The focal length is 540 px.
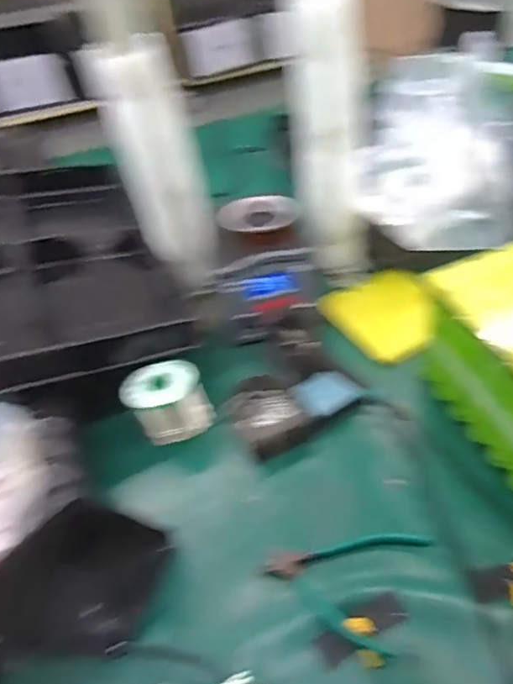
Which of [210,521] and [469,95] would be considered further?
[469,95]

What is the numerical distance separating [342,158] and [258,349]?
265mm

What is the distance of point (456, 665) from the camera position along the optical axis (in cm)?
39.9

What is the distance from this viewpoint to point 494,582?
0.44 metres

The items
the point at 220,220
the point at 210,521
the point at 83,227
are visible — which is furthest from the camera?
the point at 83,227

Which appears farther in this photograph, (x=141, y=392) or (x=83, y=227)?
(x=83, y=227)

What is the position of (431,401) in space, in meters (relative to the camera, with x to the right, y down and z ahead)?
(0.201, 0.070, 0.581)

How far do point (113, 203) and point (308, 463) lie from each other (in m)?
0.54

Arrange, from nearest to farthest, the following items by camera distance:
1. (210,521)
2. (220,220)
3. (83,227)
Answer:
(210,521)
(220,220)
(83,227)

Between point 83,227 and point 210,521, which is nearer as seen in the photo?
point 210,521

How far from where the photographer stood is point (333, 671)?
0.42 metres

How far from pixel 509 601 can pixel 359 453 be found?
208 millimetres

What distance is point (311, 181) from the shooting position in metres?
0.71

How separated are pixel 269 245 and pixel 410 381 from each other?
261 millimetres

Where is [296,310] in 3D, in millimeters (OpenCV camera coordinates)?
(58, -34, 684)

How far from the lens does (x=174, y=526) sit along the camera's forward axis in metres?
0.56

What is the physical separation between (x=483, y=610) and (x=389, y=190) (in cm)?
59.0

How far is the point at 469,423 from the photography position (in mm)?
541

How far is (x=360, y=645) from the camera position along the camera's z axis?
42.7 centimetres

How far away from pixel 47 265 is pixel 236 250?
0.785 ft

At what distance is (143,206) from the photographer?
67.6 cm

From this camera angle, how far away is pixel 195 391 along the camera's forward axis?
1.957 ft

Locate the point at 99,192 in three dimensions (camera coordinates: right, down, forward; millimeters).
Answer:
(-237, -228, 919)
